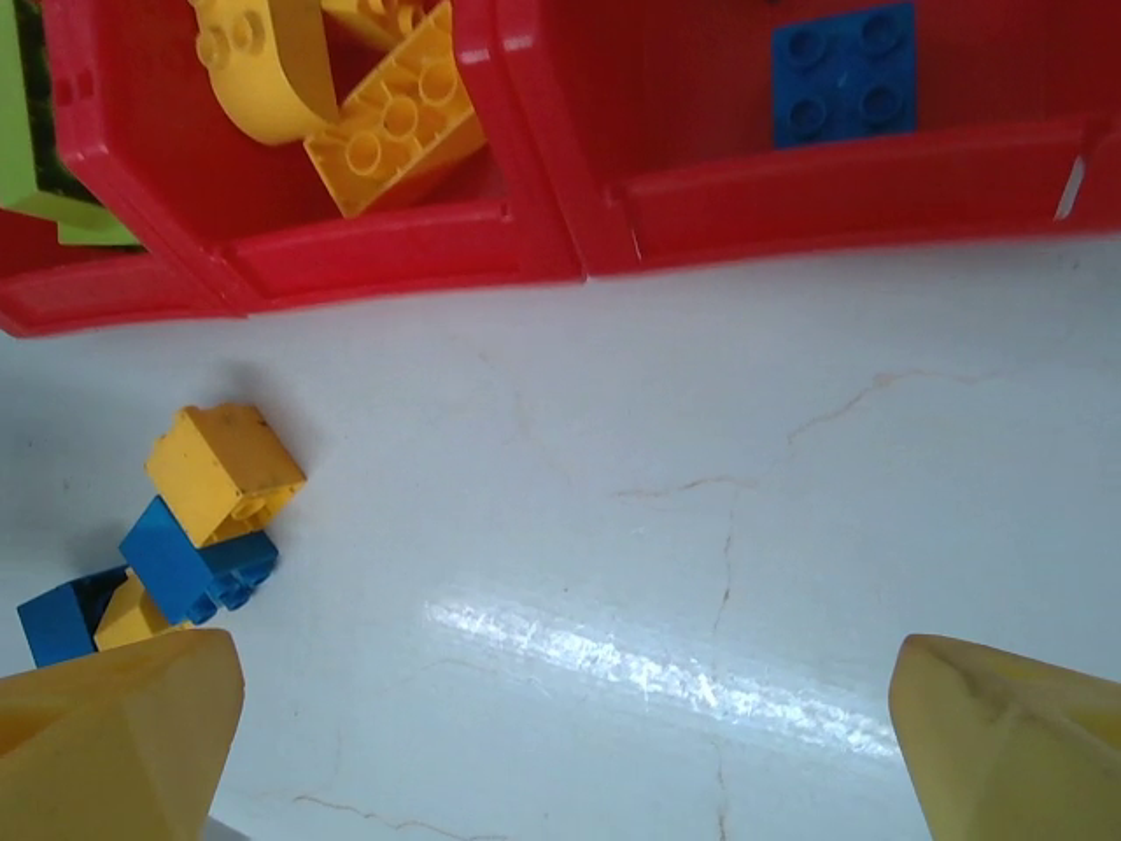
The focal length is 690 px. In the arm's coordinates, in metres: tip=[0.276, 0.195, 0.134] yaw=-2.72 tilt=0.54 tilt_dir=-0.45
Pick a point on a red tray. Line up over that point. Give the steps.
Red tray: at (643, 95)
Spot straight below the gripper: (708, 510)
Gap right in the picture: about -0.018 m
Gap up in the picture: about 0.119 m
Picture right, in the arm's axes = (cos(yaw), sin(yaw)) = (cos(-2.72), sin(-2.72)) = (-0.912, -0.409)
Picture up, in the arm's axes = (-sin(yaw), cos(yaw)) = (0.409, -0.912)
Move = gap right * picture right + gap up * picture up = -0.018 * (-0.912, -0.409) + 0.119 * (0.409, -0.912) = (0.065, -0.101) m
New position = tip + move = (0.276, 0.195) + (0.065, -0.101) = (0.341, 0.094) m
Distance to move = sqrt(0.065^2 + (-0.101)^2) = 0.120 m
Lined up to begin with (within 0.02 m)? 0.120 >= 0.02, so no
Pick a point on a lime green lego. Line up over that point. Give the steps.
Lime green lego: at (41, 188)
Spot straight below the gripper: (708, 510)
Gap right in the picture: about -0.192 m
Gap up in the picture: about 0.096 m
Picture right, in the arm's axes = (cos(yaw), sin(yaw)) = (cos(-2.72), sin(-2.72)) = (-0.912, -0.409)
Picture up, in the arm's axes = (-sin(yaw), cos(yaw)) = (0.409, -0.912)
Move = gap right * picture right + gap up * picture up = -0.192 * (-0.912, -0.409) + 0.096 * (0.409, -0.912) = (0.214, -0.009) m
New position = tip + move = (0.276, 0.195) + (0.214, -0.009) = (0.490, 0.186) m
Distance to move = sqrt(0.214^2 + (-0.009)^2) = 0.214 m
Lined up to begin with (within 0.02 m)? 0.214 >= 0.02, so no
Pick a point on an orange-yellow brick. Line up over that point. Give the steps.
Orange-yellow brick: at (407, 127)
Spot straight below the gripper: (708, 510)
Gap right in the picture: about -0.088 m
Gap up in the picture: about 0.114 m
Picture right, in the arm's axes = (cos(yaw), sin(yaw)) = (cos(-2.72), sin(-2.72)) = (-0.912, -0.409)
Picture up, in the arm's axes = (-sin(yaw), cos(yaw)) = (0.409, -0.912)
Move = gap right * picture right + gap up * picture up = -0.088 * (-0.912, -0.409) + 0.114 * (0.409, -0.912) = (0.127, -0.068) m
New position = tip + move = (0.276, 0.195) + (0.127, -0.068) = (0.403, 0.127) m
Distance to move = sqrt(0.127^2 + (-0.068)^2) = 0.144 m
Lined up to begin with (within 0.02 m)? 0.144 >= 0.02, so no
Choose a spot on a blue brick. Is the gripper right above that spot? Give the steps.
Blue brick: at (846, 69)
Spot straight below the gripper: (708, 510)
Gap right in the picture: about 0.034 m
Gap up in the picture: about 0.113 m
Picture right, in the arm's axes = (cos(yaw), sin(yaw)) = (cos(-2.72), sin(-2.72)) = (-0.912, -0.409)
Picture up, in the arm's axes = (-sin(yaw), cos(yaw)) = (0.409, -0.912)
Move = gap right * picture right + gap up * picture up = 0.034 * (-0.912, -0.409) + 0.113 * (0.409, -0.912) = (0.015, -0.117) m
New position = tip + move = (0.276, 0.195) + (0.015, -0.117) = (0.291, 0.078) m
Distance to move = sqrt(0.015^2 + (-0.117)^2) = 0.118 m
Lined up (within 0.02 m)? 0.118 >= 0.02, so no
